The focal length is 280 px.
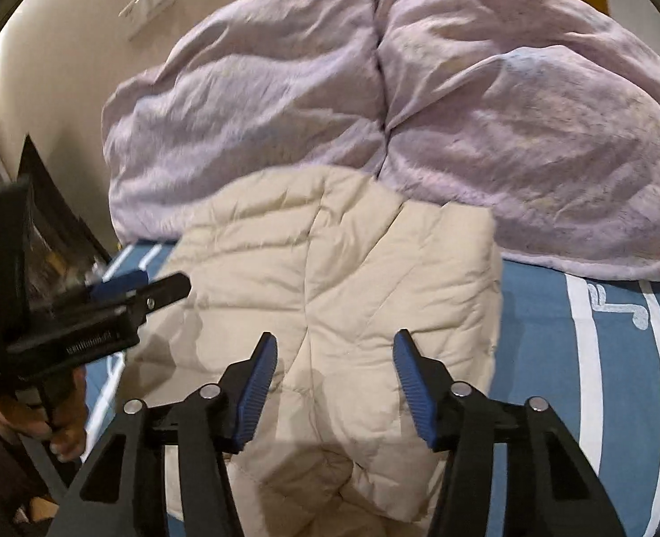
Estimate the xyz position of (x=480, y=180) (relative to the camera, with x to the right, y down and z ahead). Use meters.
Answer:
(0.147, -0.086, 0.230)

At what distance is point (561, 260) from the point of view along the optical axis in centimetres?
21.9

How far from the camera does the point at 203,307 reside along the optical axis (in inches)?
7.10

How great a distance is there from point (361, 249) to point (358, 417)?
102 millimetres

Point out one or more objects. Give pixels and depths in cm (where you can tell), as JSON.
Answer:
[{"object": "jacket", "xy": [337, 281], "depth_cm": 16.5}, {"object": "pale wall", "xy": [60, 67]}]

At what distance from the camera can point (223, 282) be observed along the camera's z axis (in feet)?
0.60

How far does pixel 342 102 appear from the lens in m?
0.27

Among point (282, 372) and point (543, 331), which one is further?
point (543, 331)

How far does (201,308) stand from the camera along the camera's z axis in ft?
0.59

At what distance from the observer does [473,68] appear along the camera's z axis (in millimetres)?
165

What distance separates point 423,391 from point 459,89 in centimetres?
24.6

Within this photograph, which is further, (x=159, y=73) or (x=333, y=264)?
(x=159, y=73)

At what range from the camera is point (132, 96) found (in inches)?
13.21

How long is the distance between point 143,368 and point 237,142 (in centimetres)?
27.5

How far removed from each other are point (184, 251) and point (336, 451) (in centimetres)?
21.6

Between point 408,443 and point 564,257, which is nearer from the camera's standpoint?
point 408,443

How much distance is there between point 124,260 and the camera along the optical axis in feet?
1.58

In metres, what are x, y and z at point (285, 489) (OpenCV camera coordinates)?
(-0.021, 0.103, 0.097)
